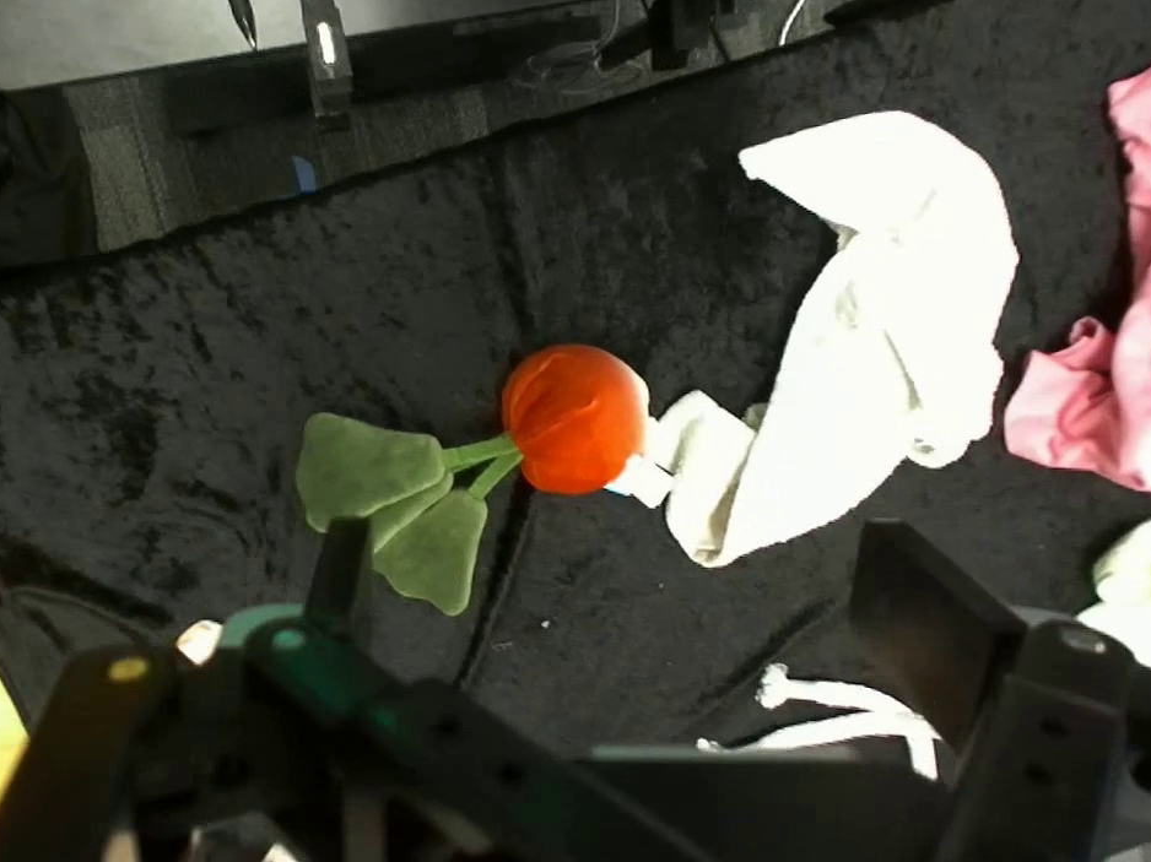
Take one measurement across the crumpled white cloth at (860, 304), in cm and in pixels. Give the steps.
Actual size ≈ 24.9 cm
Endpoints: (784, 539), (921, 119)
Size in pixels = sqrt((921 - 784)^2 + (539 - 119)^2) = 442 px
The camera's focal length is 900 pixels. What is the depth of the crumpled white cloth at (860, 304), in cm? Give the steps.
Distance from the camera = focal length * actual size / size in pixels = 900 * 24.9 / 442 = 50.7 cm
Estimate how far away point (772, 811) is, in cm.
8.9
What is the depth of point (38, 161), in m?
1.374
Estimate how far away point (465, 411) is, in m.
0.525
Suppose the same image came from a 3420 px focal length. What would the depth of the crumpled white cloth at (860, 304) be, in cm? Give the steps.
Distance from the camera = focal length * actual size / size in pixels = 3420 * 24.9 / 442 = 192.7 cm
